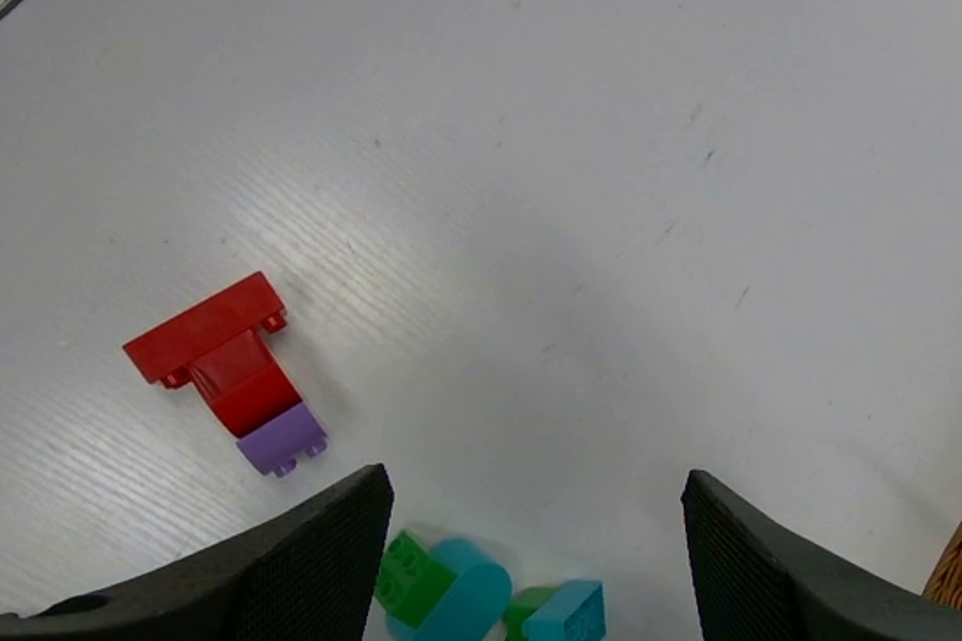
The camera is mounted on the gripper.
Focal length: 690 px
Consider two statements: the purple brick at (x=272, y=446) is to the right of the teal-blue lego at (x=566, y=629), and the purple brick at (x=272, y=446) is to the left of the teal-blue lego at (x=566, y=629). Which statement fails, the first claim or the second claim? the first claim
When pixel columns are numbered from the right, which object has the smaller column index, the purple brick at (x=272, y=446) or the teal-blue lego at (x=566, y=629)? the teal-blue lego
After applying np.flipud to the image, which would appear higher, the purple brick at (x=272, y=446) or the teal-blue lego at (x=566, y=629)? the teal-blue lego
